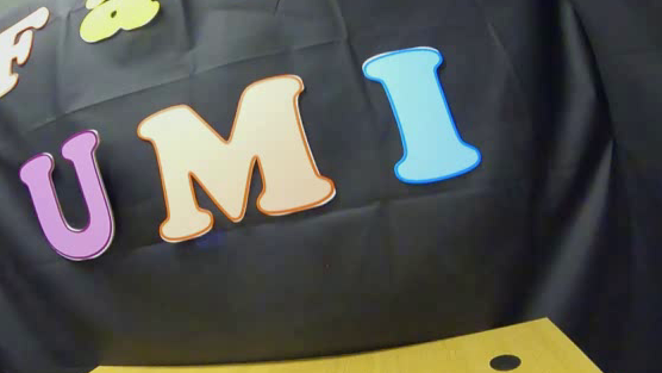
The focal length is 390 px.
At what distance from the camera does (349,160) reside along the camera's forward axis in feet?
2.472

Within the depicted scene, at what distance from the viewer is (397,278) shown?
0.740 metres

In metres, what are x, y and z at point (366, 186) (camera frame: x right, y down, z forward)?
(0.069, -0.001, 0.747)

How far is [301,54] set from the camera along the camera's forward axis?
79.2cm

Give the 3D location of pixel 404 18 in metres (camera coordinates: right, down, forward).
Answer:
(0.175, -0.444, 0.791)

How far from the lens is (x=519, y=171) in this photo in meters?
0.741

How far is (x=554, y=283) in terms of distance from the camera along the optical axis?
2.413ft

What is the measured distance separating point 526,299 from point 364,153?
19.92 inches

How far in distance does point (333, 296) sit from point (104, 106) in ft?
2.383

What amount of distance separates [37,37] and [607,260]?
168.0 cm

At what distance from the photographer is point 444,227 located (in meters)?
0.737

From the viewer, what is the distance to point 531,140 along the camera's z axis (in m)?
0.746

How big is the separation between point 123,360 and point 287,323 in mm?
471

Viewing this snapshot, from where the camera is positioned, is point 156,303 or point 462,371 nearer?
point 462,371

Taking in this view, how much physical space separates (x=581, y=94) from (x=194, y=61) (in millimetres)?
907

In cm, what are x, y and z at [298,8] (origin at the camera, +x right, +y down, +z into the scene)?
(-6.1, -48.0, 81.0)

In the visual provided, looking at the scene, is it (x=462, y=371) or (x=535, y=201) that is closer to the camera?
(x=462, y=371)

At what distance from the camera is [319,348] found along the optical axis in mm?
749

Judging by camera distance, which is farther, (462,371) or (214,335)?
(214,335)

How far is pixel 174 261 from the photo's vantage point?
0.751m

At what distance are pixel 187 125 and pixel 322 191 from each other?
1.083 ft
